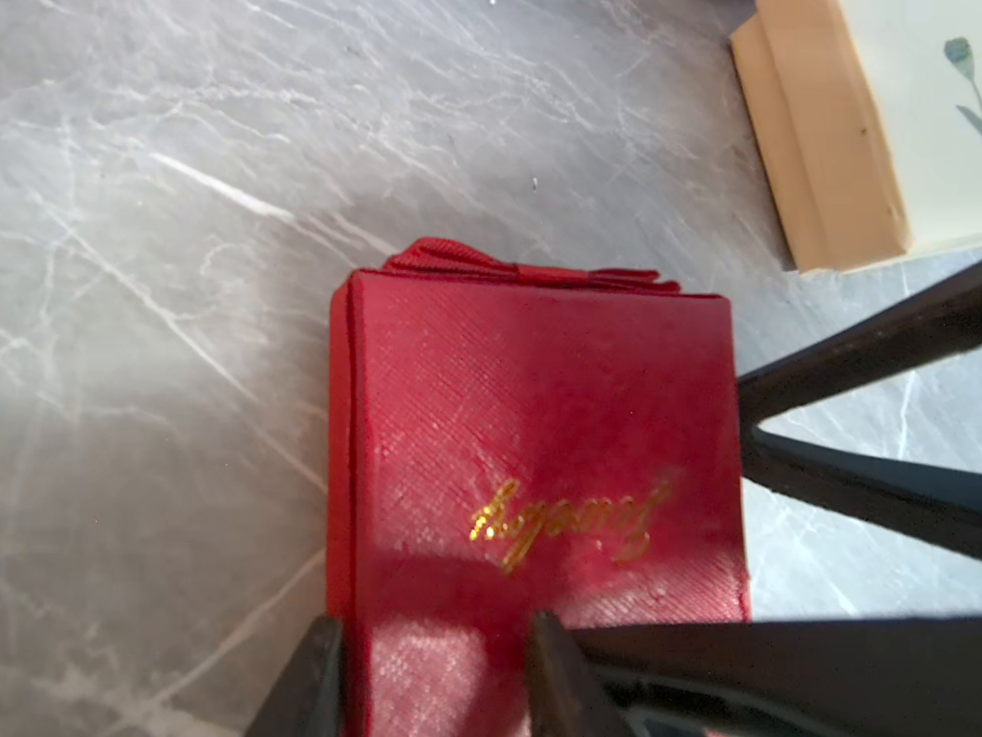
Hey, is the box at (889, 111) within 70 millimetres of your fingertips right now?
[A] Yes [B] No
B
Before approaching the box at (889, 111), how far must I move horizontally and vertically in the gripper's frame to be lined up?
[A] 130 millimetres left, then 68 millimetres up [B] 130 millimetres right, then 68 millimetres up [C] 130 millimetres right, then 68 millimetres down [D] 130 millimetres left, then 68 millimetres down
B
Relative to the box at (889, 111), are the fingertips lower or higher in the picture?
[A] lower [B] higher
A
